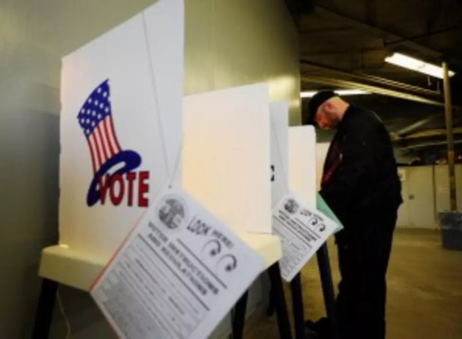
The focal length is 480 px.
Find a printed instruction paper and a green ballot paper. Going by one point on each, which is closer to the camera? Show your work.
Printed instruction paper: at (298, 233), depth ≈ 178.6 cm
Green ballot paper: at (327, 212), depth ≈ 201.8 cm
Depths: 178.6 < 201.8
Answer: printed instruction paper
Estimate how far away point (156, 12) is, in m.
1.19
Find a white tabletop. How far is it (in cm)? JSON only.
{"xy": [91, 266], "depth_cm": 122.0}
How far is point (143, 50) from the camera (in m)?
1.22
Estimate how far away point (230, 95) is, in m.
1.55
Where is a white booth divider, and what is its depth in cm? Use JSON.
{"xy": [229, 155], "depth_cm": 153.7}
